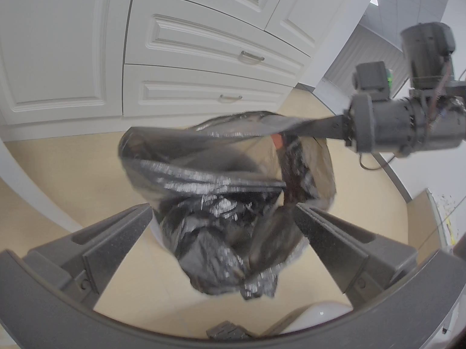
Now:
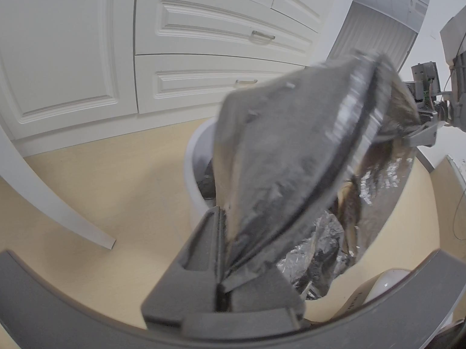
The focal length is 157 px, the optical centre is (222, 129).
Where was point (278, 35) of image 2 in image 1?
[268, 57]
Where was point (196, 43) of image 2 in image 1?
[184, 58]
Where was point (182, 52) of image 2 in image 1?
[170, 65]
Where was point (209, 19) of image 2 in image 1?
[199, 37]
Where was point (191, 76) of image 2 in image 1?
[177, 87]
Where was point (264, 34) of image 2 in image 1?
[253, 54]
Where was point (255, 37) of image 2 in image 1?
[243, 57]
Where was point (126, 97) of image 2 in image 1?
[113, 100]
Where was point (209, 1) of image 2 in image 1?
[202, 20]
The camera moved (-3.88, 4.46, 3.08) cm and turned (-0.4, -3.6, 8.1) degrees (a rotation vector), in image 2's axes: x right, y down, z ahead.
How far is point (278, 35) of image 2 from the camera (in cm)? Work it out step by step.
Match in image 1: (268, 57)
Lens distortion: too large to triangulate
Estimated depth ≈ 51.6 cm
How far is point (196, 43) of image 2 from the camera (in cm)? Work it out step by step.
Match in image 1: (184, 58)
Lens distortion: too large to triangulate
Estimated depth ≈ 39.5 cm
